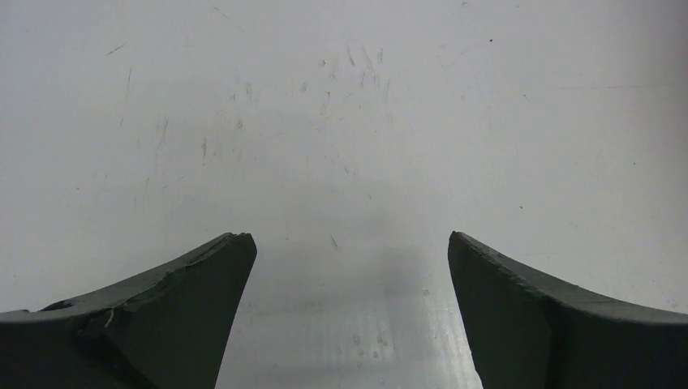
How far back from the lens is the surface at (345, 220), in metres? I'd estimate 0.224m.
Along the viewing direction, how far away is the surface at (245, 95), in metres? The depth is 0.255m.
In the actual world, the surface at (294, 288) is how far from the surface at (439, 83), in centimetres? It's about 17.6cm.
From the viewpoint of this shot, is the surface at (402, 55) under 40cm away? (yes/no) yes
